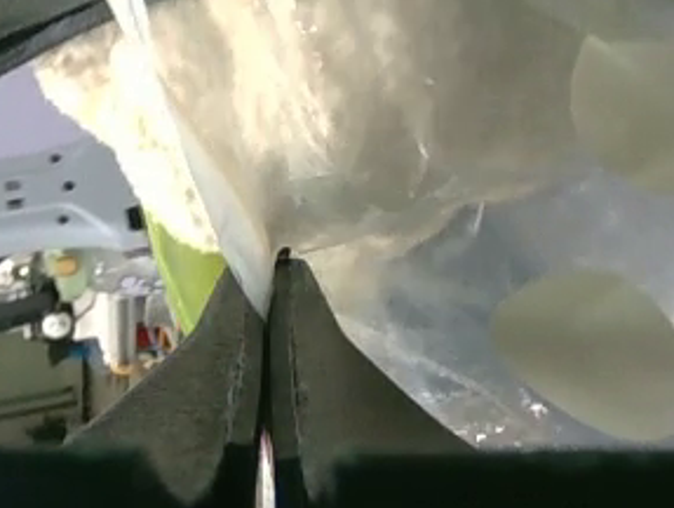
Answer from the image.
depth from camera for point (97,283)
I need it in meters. 0.976 meters, roughly.
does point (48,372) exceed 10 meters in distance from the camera No
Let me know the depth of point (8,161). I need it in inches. Approximately 19.8 inches.
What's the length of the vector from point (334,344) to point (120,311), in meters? ~1.433 meters
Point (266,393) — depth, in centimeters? Looks like 9.7 centimeters.
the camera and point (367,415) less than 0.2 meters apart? Yes
